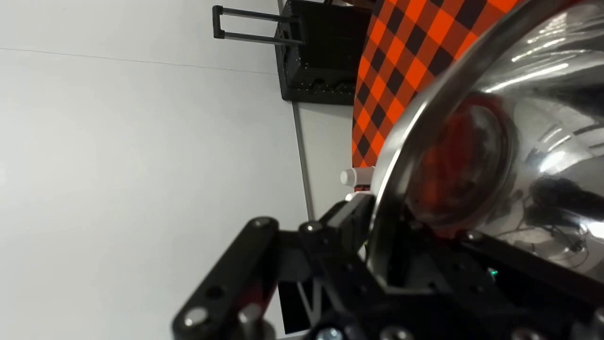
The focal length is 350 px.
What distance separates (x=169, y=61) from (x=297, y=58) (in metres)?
0.618

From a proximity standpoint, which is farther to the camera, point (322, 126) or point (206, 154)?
point (322, 126)

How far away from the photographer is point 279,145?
1.743 metres

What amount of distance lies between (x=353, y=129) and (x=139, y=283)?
3.329 feet

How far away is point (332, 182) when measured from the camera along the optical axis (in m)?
1.800

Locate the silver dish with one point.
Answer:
(543,155)

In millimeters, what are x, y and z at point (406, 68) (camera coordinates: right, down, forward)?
(190, -187, 632)

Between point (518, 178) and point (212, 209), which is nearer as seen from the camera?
point (518, 178)

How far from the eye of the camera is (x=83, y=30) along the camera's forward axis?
5.071 feet

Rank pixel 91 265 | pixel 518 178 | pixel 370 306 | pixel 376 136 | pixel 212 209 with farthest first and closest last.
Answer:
1. pixel 212 209
2. pixel 91 265
3. pixel 376 136
4. pixel 518 178
5. pixel 370 306

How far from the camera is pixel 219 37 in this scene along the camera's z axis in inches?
66.03

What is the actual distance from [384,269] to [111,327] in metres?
1.379

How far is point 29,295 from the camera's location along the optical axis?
1.156 meters

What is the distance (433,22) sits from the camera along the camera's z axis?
0.559 m

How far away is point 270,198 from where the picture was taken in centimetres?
162.5

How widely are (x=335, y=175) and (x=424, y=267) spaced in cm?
171.9

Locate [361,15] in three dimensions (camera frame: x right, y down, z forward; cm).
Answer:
(31.5, -82.9, 184.8)

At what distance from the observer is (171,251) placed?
1.375 metres
